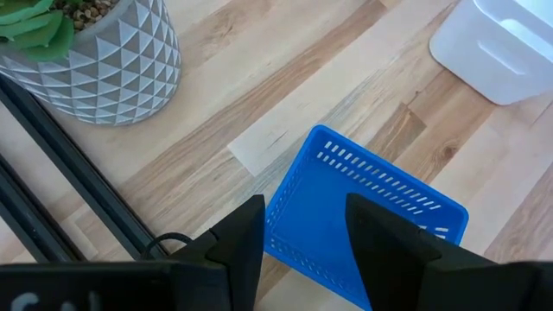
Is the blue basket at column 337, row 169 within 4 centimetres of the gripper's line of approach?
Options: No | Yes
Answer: No
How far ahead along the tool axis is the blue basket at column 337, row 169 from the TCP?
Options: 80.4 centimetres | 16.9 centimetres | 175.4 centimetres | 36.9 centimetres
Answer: 16.9 centimetres
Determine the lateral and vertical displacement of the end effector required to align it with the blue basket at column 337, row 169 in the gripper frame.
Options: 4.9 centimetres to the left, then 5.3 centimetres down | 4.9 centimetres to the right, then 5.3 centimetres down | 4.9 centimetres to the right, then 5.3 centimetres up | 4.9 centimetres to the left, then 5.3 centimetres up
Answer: 4.9 centimetres to the right, then 5.3 centimetres down
